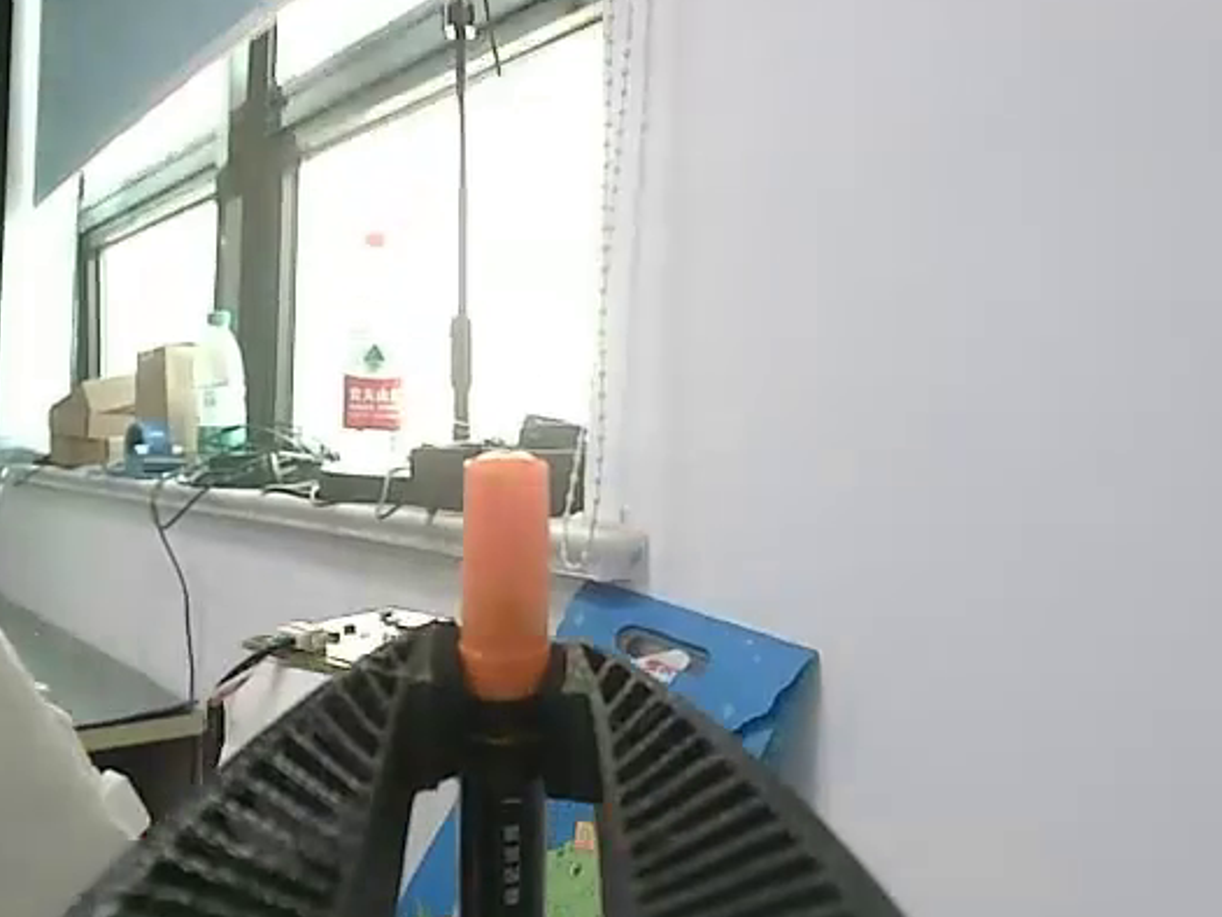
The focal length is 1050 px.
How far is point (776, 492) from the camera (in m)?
0.598
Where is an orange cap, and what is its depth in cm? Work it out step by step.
Location: (506, 543)
Endpoints: (503, 452), (503, 699)
Size in the image = 699 - 452 = 247 px
Real size: about 2.7 cm
Depth = focal length * real size / size in the image = 1050 * 2.7 / 247 = 11.5 cm
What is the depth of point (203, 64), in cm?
134.2
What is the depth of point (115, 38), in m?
1.570
